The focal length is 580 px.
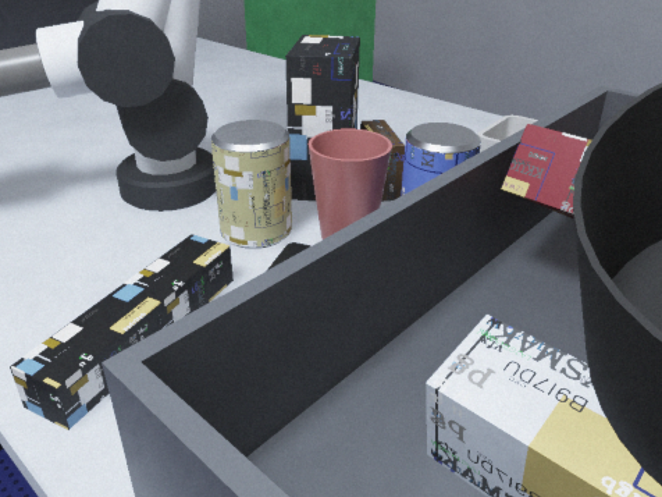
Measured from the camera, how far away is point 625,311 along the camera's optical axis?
0.687 feet

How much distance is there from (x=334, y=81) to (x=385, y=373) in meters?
0.30

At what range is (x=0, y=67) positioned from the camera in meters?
0.53

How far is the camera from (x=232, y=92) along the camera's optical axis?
998 mm

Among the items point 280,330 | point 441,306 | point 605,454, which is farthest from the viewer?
point 441,306

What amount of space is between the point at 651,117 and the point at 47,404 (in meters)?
0.39

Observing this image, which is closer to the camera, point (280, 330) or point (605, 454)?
point (605, 454)

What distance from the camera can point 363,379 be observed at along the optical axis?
427 millimetres

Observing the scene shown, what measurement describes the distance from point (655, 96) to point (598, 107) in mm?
381

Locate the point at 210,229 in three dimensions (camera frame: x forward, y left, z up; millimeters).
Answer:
(608, 126, 21)

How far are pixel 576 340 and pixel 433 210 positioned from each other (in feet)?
0.52

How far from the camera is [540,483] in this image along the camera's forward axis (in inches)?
11.99

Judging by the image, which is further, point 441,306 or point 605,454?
point 441,306

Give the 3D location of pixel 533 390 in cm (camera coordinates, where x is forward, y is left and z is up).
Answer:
(31.8, -10.8, -7.6)

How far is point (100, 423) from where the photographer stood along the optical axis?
0.39 meters

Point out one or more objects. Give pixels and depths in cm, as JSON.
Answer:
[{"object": "box", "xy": [319, 99], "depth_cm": 59.6}, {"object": "can", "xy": [252, 183], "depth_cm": 53.4}, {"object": "cup", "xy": [348, 180], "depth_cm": 52.6}]

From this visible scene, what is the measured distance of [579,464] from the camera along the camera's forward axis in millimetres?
284

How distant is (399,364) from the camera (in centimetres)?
44.0
